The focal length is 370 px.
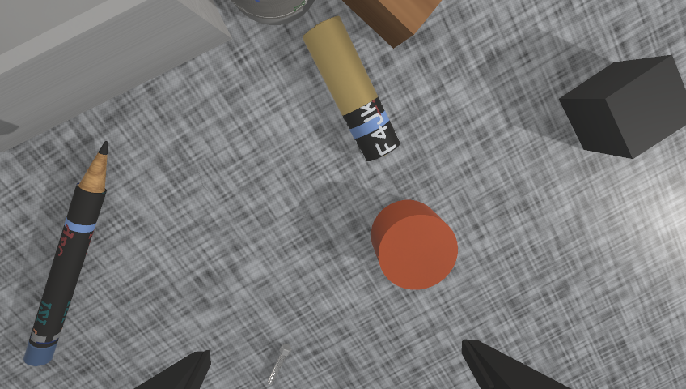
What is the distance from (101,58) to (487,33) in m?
0.180

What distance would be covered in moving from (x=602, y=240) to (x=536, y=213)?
4.9cm

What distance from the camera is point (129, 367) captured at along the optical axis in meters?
0.233

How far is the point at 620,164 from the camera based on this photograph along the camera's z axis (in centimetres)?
22.0

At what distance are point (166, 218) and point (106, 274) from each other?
0.167ft

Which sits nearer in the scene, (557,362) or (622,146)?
(622,146)

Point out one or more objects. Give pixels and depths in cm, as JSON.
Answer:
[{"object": "block", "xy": [628, 106], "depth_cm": 17.6}, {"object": "marker", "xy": [68, 262], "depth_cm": 19.9}, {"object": "cylinder", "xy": [413, 245], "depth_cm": 19.3}, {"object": "bolt", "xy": [284, 353], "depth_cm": 23.0}, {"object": "battery", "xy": [351, 88], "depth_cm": 17.9}]

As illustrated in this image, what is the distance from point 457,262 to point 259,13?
177 millimetres

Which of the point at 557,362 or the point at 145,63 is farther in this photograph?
the point at 557,362

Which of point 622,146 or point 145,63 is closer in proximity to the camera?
point 145,63

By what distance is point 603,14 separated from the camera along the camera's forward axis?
19.8cm

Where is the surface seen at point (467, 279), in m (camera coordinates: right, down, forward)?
(0.079, 0.054, 0.233)

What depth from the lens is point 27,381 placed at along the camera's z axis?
23.0cm

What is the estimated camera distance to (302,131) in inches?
8.00

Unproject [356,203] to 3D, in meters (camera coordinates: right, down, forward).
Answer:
(0.008, 0.005, 0.215)

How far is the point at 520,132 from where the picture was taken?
21.1 cm

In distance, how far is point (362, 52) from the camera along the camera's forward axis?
19.5cm

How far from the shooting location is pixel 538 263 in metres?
0.233
